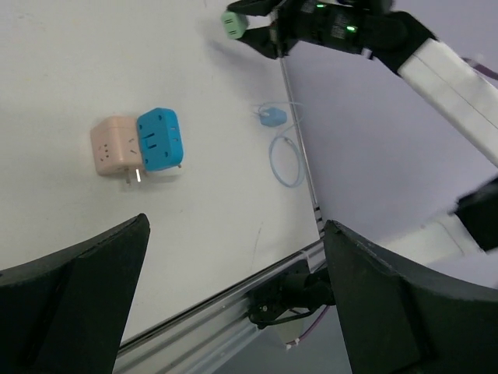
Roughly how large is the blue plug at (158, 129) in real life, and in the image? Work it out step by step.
Actual size ≈ 6.5 cm
Opposite edges: (155, 109), (165, 168)
Size in the image = √((165 - 155)² + (168 - 109)²) = 60 px
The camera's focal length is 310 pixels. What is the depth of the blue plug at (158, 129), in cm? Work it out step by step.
Distance from the camera = focal length × actual size / size in the image = 310 × 6.5 / 60 = 33.6 cm
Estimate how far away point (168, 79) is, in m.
0.48
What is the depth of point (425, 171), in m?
0.67
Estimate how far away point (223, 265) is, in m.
0.50
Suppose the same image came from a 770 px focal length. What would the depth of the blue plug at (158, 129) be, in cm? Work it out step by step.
Distance from the camera = focal length × actual size / size in the image = 770 × 6.5 / 60 = 83.4 cm
